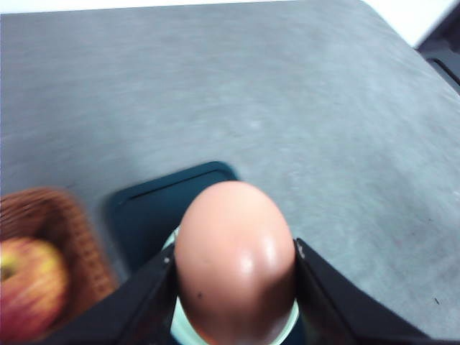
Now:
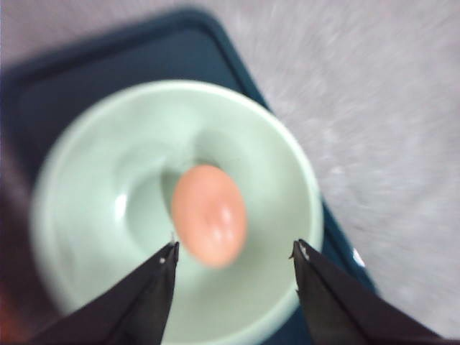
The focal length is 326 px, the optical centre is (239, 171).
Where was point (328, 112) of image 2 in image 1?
[296, 222]
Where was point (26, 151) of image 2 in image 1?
[125, 239]
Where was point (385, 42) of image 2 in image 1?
[328, 182]
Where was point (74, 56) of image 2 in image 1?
[153, 187]
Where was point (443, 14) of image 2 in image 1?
[363, 165]
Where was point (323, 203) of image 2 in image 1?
hidden
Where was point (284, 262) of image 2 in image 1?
hidden
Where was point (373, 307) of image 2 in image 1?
on the gripper
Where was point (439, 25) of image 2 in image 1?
[361, 172]
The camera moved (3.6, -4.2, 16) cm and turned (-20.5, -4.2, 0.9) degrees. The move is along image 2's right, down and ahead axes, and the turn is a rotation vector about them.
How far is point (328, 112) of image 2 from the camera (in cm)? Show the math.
Same point in image 1: (296, 222)
Lens distortion: small
Without the rotation = (296, 222) rotated by (20.5, 4.2, -0.9) degrees = (322, 103)
Disparity in y = 103 − 112 = -9 px, too small to triangulate
Estimated depth ≈ 27.1 cm
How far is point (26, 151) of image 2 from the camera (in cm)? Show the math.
Same point in image 1: (125, 239)
Lens distortion: small
Without the rotation = (125, 239) rotated by (20.5, 4.2, -0.9) degrees = (153, 122)
Disparity in x = 153 − 26 = 127 px
Pixels from centre = 153 − 239 = -86 px
Depth = (focal length × move right − pixels from centre × move ahead) / disparity = (326 × 3.6 − (-86) × 16) / 127 = (1173.6 − (-1376)) / 127 = 2549.6 / 127 = 20.1 cm
